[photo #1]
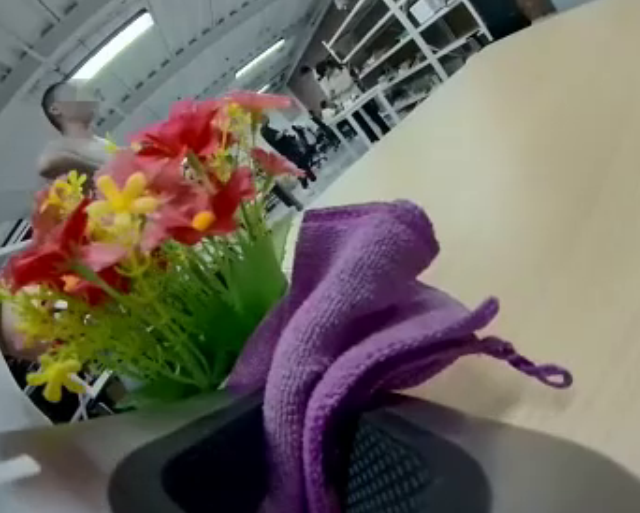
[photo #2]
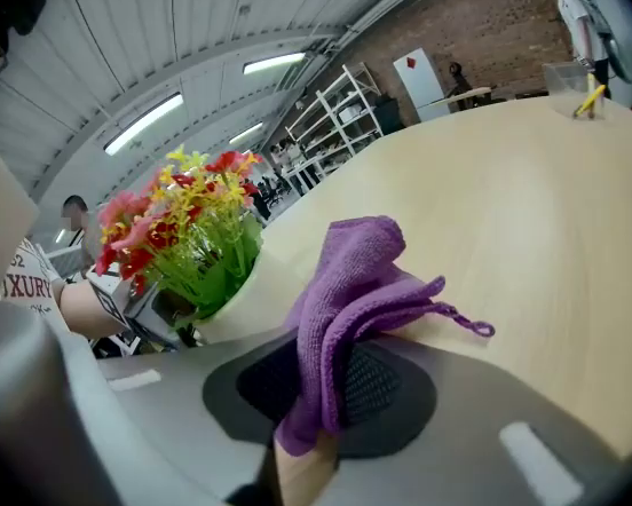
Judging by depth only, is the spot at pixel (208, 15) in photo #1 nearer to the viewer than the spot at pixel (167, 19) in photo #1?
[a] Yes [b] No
[b]
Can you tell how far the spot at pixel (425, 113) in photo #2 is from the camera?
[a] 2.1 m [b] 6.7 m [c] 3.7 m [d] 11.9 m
[a]
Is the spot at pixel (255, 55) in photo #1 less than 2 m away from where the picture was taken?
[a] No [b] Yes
[a]
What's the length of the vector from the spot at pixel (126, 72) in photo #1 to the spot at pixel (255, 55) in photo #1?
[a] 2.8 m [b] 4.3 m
[a]
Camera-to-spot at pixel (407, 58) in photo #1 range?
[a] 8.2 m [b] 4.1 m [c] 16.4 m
[b]
